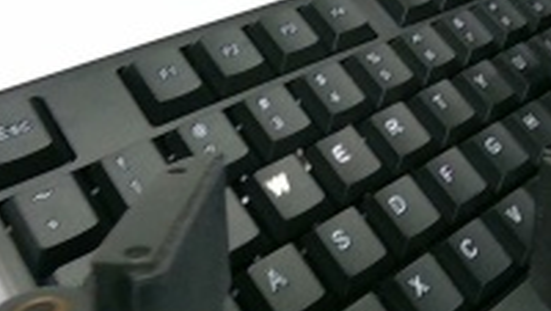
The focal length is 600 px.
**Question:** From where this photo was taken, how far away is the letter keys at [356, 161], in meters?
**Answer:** ~0.15 m

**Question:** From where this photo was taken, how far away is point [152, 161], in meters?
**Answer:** ~0.14 m

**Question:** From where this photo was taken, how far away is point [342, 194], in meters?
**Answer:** ~0.15 m

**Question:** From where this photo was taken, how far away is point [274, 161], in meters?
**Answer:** ~0.15 m

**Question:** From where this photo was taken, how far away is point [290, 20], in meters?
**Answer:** ~0.17 m

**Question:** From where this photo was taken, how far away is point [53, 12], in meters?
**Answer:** ~0.18 m

